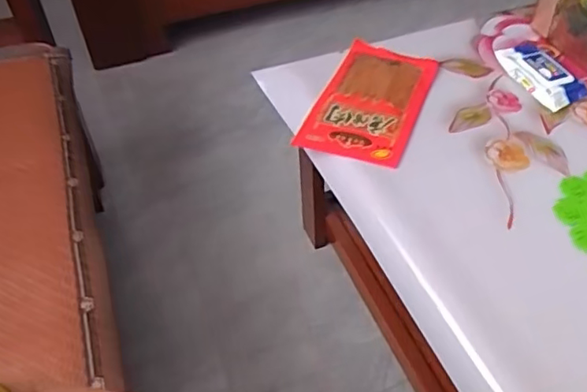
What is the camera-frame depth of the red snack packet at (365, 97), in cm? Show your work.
Edge pixels: (387, 50), (342, 157)
True size across the view ≈ 18.7 cm
Apparent size = √((387 − 342)² + (157 − 50)²) = 116 px
Focal length ≈ 590 px
Distance = focal length × true size / apparent size = 590 × 18.7 / 116 = 95.1 cm
